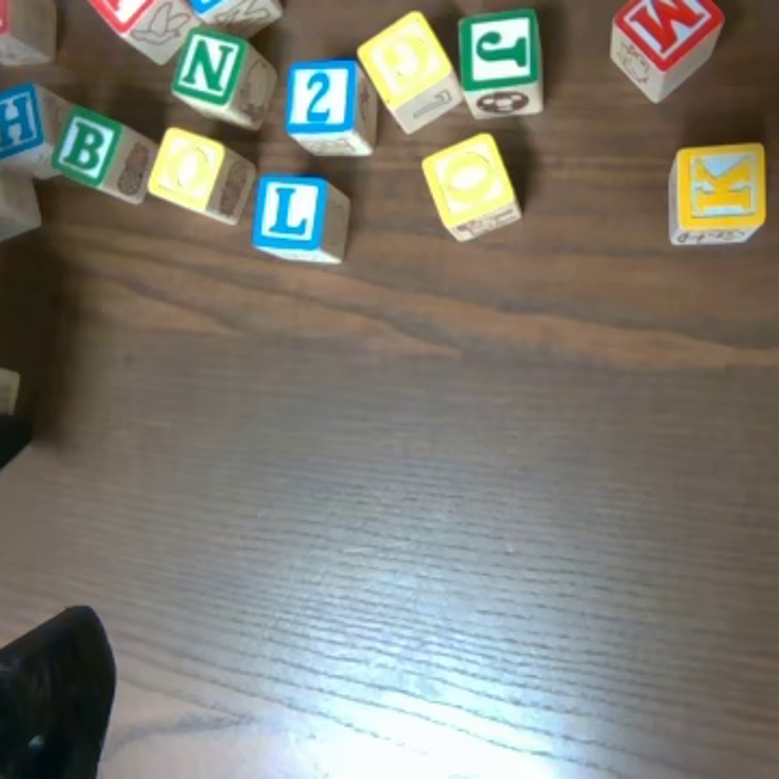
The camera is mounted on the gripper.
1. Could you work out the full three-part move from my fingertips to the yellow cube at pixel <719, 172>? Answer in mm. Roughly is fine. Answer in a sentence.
From the current fingertip position, the yellow cube at pixel <719, 172> is reached by moving 99 mm to the right, 37 mm up and 191 mm forward.
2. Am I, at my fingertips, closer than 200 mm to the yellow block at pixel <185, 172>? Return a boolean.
False
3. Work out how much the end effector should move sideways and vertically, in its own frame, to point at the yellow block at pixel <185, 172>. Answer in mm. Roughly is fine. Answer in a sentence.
The in-plane displacement from the gripper axis to the yellow block at pixel <185, 172> amounts to 111 mm to the left and 31 mm up.
